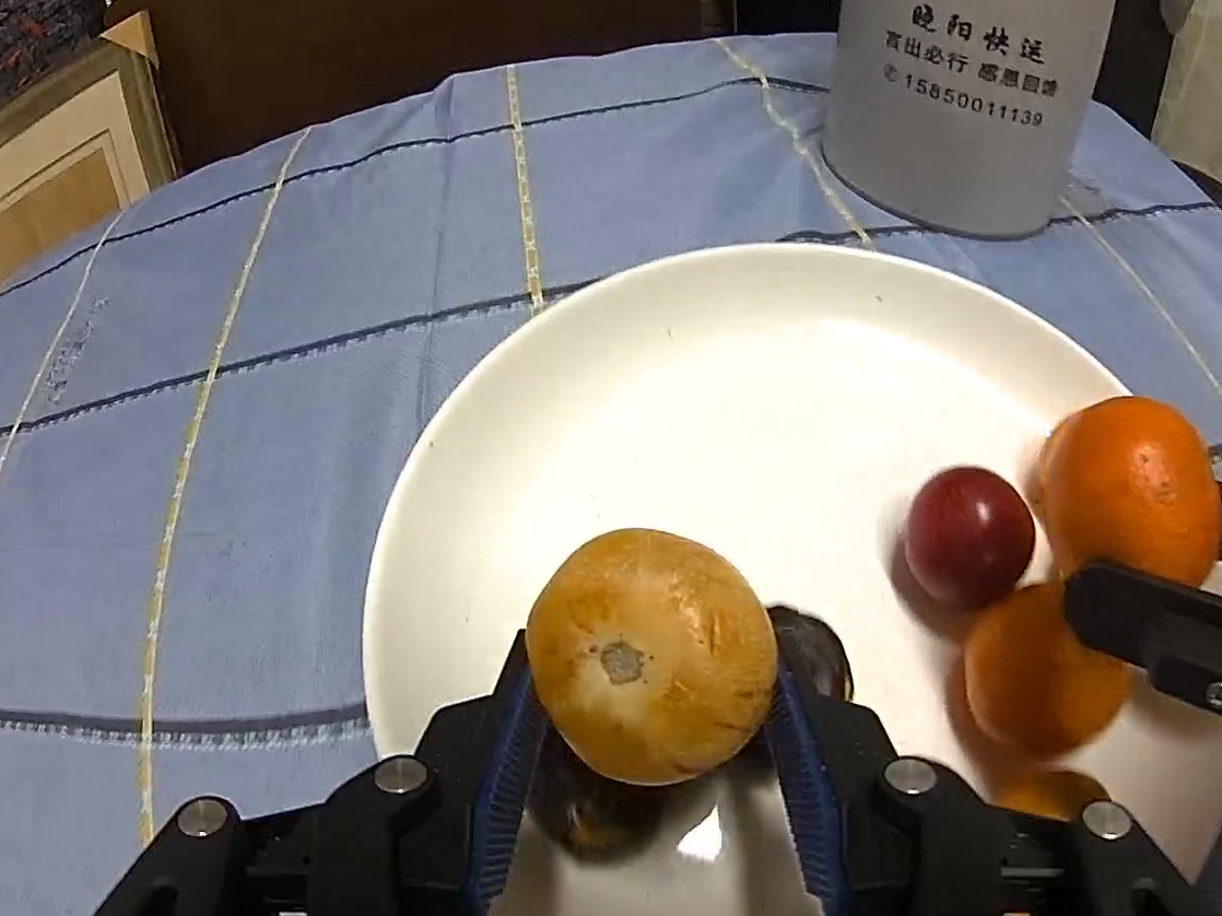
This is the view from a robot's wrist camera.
<question>If two balls were rolled at equal speed straight from the camera, one to the yellow-brown round fruit seen at (649, 652) and one to the tall grey thermos jug, which object would be hit later, the yellow-brown round fruit seen at (649, 652) or the tall grey thermos jug?
Options: the tall grey thermos jug | the yellow-brown round fruit</question>
<answer>the tall grey thermos jug</answer>
<question>Looking from the camera, where would a wedge on the tall grey thermos jug stop it from drifting sideways into the yellow-brown round fruit seen at (649, 652), right or left?
Options: left | right</question>
<answer>left</answer>
<question>To get the dark red plum more centred, should the arm rotate the camera a bit left?
Options: no | yes</question>
<answer>no</answer>
<question>A scan reads the image's pixels row by row starting from the bottom. Which does it reach first, the yellow-brown round fruit seen at (649, 652) or the tall grey thermos jug?
Options: the yellow-brown round fruit | the tall grey thermos jug</question>
<answer>the yellow-brown round fruit</answer>
<question>If detections are sorted by top-left-origin y in descending order, which comes first, the small orange seen at (1040, 680) or the tall grey thermos jug?
Options: the tall grey thermos jug | the small orange</question>
<answer>the small orange</answer>
<question>If the arm drove the camera straight at either of the tall grey thermos jug or the small orange seen at (1040, 680) at the same speed, which would leave more time to stop before impact?
Options: the small orange | the tall grey thermos jug</question>
<answer>the tall grey thermos jug</answer>
